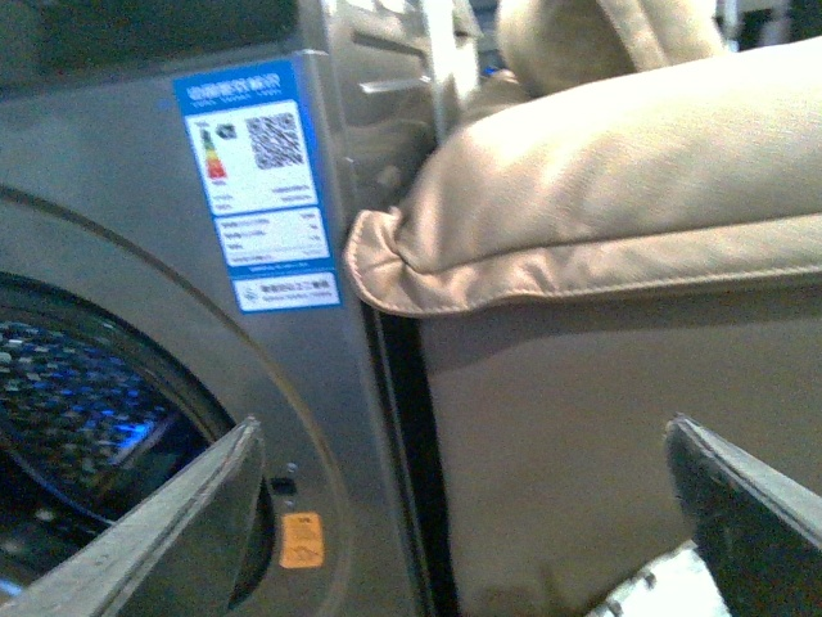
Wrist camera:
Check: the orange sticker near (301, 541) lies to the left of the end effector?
Yes.

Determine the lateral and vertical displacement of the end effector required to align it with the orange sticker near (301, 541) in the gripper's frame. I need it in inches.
3.8 inches left and 11.3 inches down.

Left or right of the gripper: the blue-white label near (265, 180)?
Left.

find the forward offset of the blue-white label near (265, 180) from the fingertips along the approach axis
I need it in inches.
Roughly 7.6 inches.

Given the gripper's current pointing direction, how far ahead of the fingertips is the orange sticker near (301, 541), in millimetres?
Roughly 183 millimetres.

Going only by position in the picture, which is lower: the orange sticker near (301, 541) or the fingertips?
The orange sticker near (301, 541).

